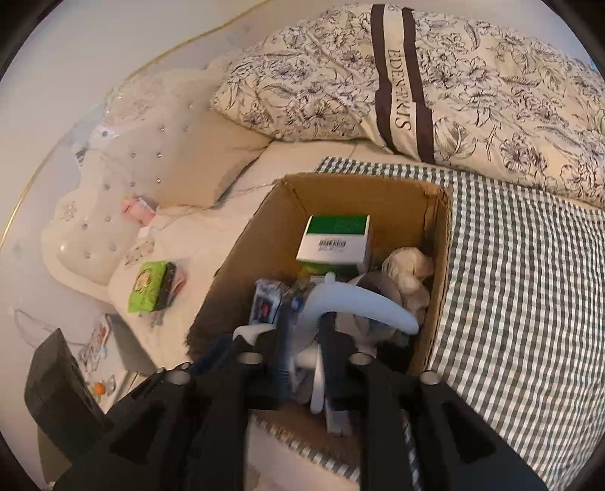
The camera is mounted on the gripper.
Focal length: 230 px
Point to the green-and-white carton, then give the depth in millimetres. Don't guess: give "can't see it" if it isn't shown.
<337, 242>, 302 mm
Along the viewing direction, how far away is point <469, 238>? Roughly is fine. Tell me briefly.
Close to 310 mm.
